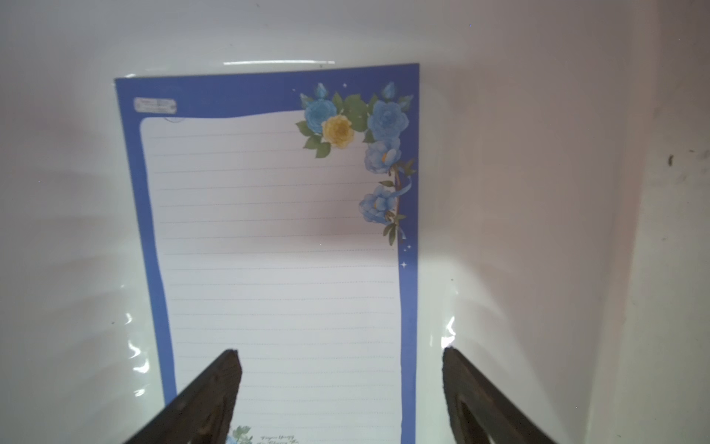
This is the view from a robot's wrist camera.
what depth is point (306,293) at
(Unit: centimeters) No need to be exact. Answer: Roughly 16 centimeters from the viewpoint.
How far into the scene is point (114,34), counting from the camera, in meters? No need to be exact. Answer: The camera is 0.13 meters from point (114,34).
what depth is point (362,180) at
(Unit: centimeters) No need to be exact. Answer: About 15 centimeters.
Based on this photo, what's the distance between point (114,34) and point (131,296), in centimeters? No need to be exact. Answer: About 14 centimeters apart.
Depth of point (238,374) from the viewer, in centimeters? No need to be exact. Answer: 10 centimeters.
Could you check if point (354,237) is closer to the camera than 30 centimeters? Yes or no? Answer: yes
